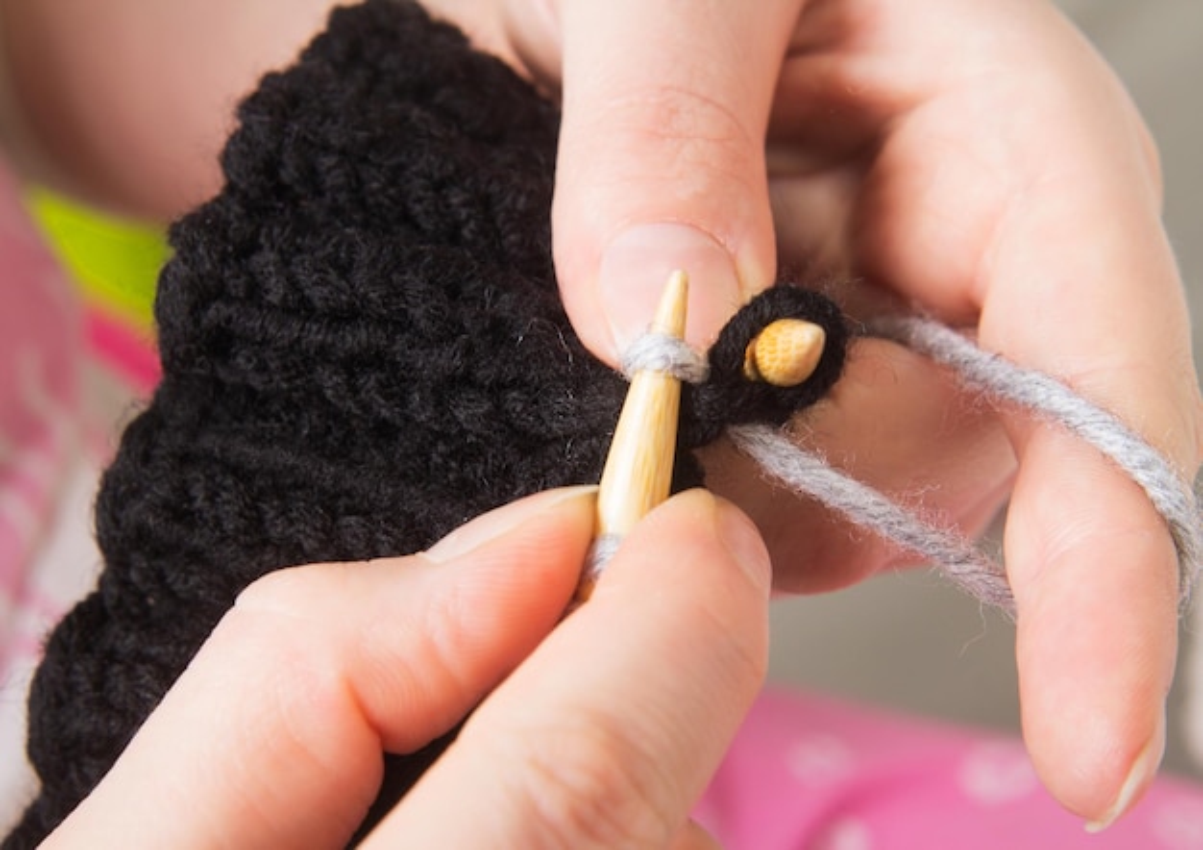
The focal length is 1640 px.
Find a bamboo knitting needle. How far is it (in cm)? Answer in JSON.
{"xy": [642, 433], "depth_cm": 15.5}
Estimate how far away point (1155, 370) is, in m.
0.182
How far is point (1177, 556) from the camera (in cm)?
17.2
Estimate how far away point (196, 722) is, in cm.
14.8
